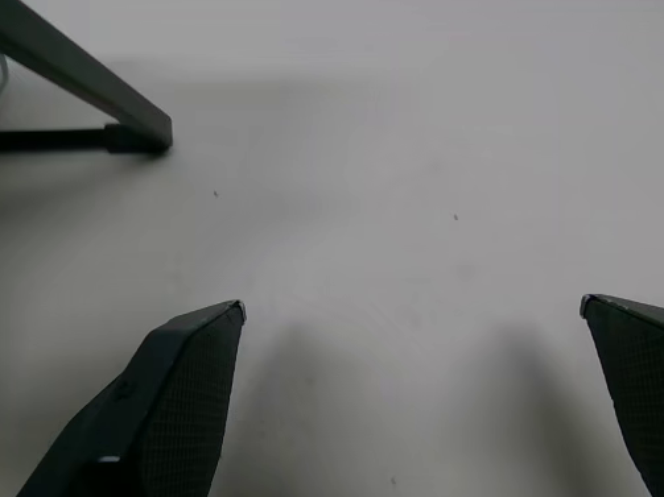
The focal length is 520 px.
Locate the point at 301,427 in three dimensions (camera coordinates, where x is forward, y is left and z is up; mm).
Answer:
(108, 6, -38)

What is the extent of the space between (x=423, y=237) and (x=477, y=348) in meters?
0.035

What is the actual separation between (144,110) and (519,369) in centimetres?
11.8

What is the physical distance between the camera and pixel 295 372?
0.116m

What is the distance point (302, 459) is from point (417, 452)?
2.4 centimetres

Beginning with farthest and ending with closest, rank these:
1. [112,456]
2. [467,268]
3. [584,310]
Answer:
1. [467,268]
2. [584,310]
3. [112,456]

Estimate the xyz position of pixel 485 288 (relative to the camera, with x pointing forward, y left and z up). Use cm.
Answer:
(13.0, -3.9, -1.0)

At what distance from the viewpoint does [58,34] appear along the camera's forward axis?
0.384 ft

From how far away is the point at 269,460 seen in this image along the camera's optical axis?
10.4 cm

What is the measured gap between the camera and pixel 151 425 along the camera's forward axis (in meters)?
0.063

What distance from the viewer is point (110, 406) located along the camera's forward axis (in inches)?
2.55

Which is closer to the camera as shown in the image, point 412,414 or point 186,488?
point 186,488

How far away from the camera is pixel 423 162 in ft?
0.525

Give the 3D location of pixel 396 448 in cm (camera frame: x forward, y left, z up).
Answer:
(10.6, -1.4, -4.2)

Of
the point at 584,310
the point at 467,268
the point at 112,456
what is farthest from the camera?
the point at 467,268

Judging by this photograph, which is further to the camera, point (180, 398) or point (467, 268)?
point (467, 268)

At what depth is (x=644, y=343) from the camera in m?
0.078

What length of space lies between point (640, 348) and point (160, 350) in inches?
2.89

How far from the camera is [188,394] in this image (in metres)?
0.074

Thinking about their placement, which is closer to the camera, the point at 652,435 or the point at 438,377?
the point at 652,435

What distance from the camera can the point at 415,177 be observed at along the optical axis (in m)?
0.156

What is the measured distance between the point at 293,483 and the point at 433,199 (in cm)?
8.6

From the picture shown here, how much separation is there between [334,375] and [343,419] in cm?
1.1
